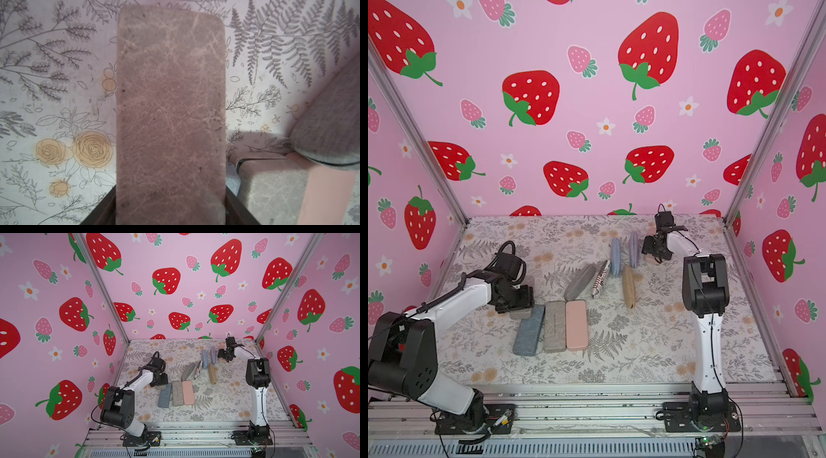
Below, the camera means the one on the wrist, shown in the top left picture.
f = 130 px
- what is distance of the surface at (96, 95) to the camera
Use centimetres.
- The camera is 12.3 centimetres from the surface at (96, 95).
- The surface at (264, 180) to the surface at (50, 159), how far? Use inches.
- roughly 8.4 inches
